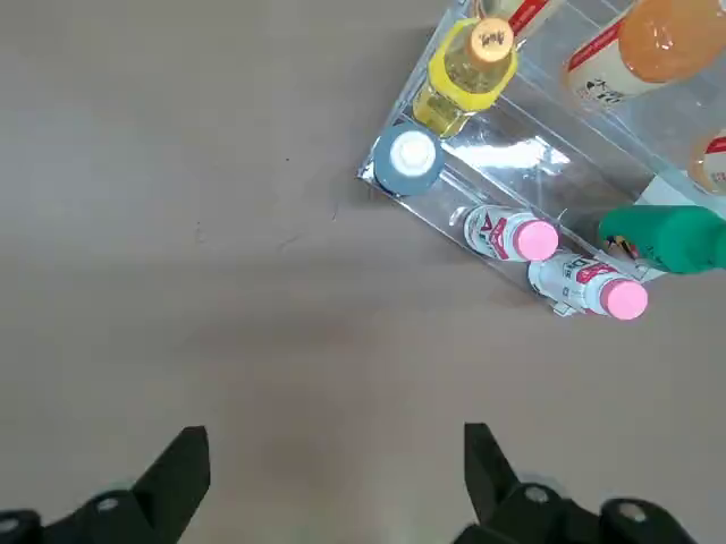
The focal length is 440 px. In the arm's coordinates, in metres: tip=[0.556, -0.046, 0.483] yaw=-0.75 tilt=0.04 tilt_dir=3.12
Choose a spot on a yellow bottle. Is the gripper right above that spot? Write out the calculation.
Yellow bottle: pixel (472, 67)
Going straight down, the gripper lands at: (370, 263)
Offset right in the picture ~ 0.081 m
Offset up in the picture ~ 0.176 m
Picture right, in the arm's axes = (cos(yaw), sin(yaw)) = (cos(-0.75), sin(-0.75)) = (0.732, -0.682)
Picture up, in the arm's axes = (-sin(yaw), cos(yaw)) = (0.682, 0.732)
Move = offset right * picture right + offset up * picture up = 0.081 * (0.732, -0.682) + 0.176 * (0.682, 0.732) = (0.179, 0.074) m
Target = tip + move = (0.556, -0.046) + (0.179, 0.074) = (0.735, 0.028) m
Length of the move = sqrt(0.179**2 + 0.074**2) = 0.194 m
Lined up (within 0.02 m)? 0.194 >= 0.02, so no
